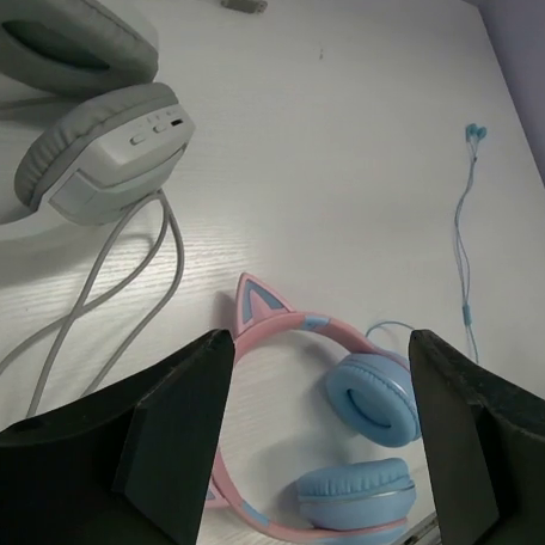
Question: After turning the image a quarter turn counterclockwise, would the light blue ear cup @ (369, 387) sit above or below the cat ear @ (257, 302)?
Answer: above

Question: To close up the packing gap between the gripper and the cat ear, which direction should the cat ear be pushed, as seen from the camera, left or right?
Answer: right

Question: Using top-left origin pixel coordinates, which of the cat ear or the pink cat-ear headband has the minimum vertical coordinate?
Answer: the cat ear

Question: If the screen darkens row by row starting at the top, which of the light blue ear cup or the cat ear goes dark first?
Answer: the cat ear

